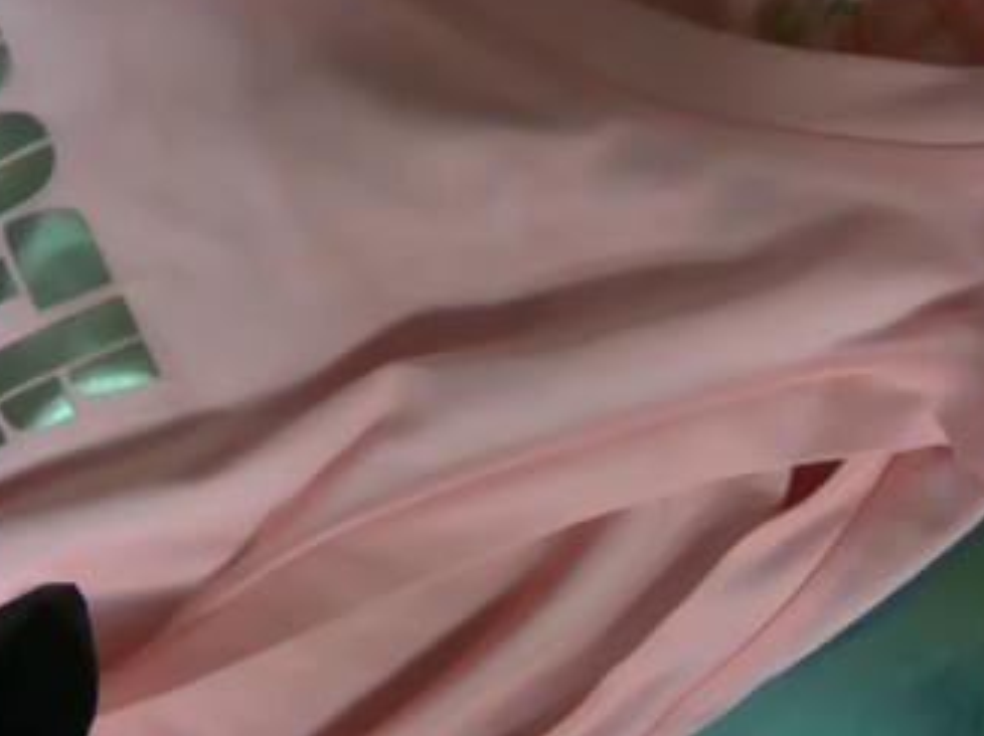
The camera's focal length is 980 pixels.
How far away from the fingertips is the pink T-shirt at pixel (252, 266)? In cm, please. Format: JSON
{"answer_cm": 13.2}

